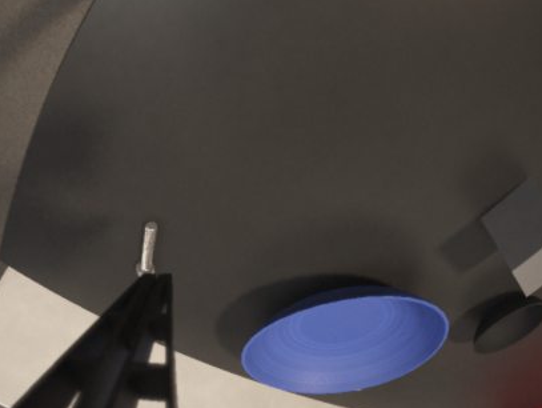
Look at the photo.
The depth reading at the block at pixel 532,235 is 17.6 cm.
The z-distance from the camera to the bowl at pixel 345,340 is 31.1 cm.
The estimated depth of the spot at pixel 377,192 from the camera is 20.4 cm.
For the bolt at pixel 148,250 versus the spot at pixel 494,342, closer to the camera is the bolt at pixel 148,250.
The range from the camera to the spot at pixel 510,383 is 50.3 cm.
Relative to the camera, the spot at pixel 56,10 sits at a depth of 81.1 cm.
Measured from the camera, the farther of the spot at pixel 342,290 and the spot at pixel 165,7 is the spot at pixel 342,290.
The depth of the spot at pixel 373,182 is 19.9 cm.
